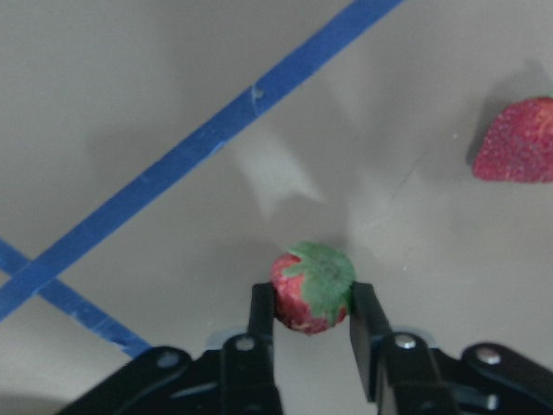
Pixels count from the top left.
At what distance from the camera does the spot at pixel <246, 153> appear?
1) 82 mm
2) 147 mm
Answer: 2)
what is distance between the spot at pixel <453, 25> and the spot at pixel <150, 247>
1) 47 mm
2) 129 mm
3) 213 mm
4) 78 mm
Answer: 2)
I'm wondering how far the spot at pixel <317, 54> is from the spot at pixel <270, 327>.
1) 154 mm
2) 85 mm
Answer: 2)
What's the z-distance of the spot at pixel <270, 327> from the camera?
1) 87 mm
2) 125 mm
3) 43 mm
4) 61 mm
Answer: 2)
Let me know how far beyond the spot at pixel <54, 74> the spot at pixel <150, 247> sits along the viewing direction.
1) 150 mm
2) 32 mm
3) 70 mm
Answer: 2)
